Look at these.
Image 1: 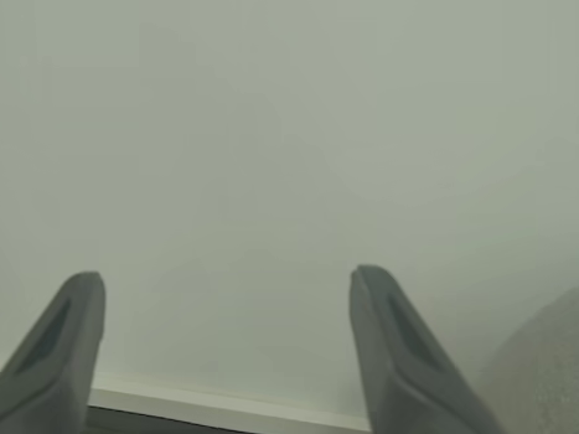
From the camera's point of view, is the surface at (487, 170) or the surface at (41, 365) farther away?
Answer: surface at (487, 170)
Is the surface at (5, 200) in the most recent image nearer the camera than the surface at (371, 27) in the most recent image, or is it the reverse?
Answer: surface at (371, 27) in the most recent image
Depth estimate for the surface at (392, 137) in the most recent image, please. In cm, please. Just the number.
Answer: 40.8
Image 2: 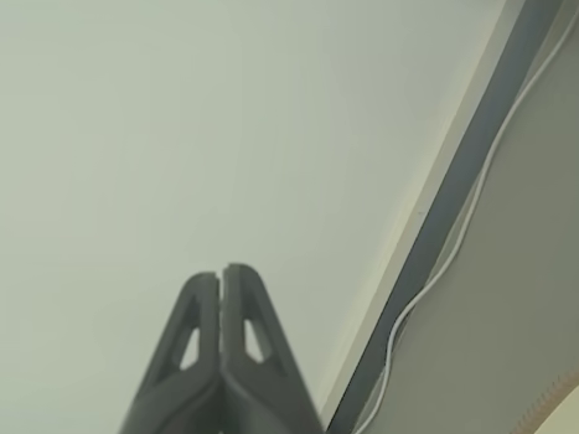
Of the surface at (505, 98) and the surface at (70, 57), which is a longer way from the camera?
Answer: surface at (505, 98)
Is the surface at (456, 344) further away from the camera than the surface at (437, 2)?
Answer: Yes
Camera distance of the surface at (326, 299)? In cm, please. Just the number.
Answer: 86.2
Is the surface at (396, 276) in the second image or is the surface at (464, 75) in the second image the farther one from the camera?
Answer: surface at (396, 276) in the second image
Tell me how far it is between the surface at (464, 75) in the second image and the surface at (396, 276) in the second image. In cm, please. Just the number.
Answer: 27.7
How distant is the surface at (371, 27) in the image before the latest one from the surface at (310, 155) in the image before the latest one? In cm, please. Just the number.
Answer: 9.0
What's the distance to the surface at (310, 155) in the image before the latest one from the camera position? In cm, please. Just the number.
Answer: 41.6
